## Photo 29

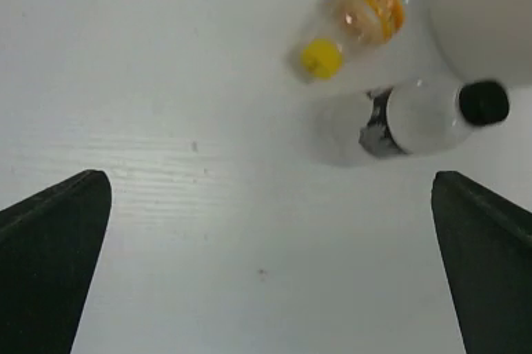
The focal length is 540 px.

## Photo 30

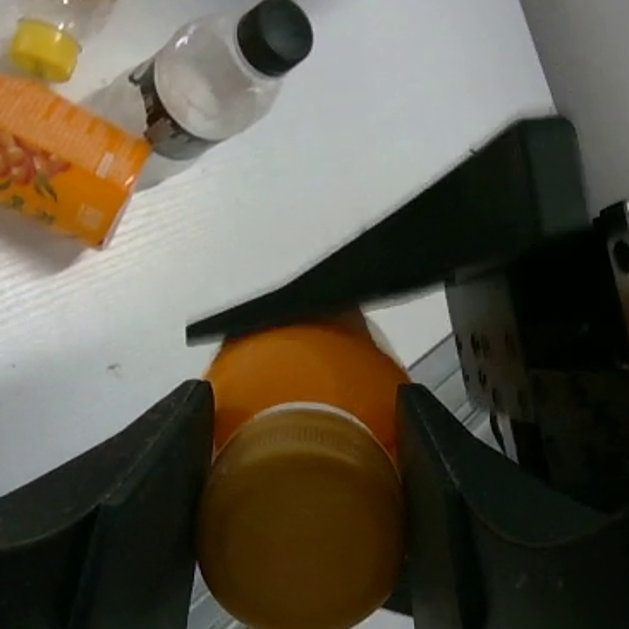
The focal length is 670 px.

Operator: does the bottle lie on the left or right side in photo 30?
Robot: left
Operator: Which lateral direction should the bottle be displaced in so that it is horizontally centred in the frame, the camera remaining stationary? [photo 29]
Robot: left
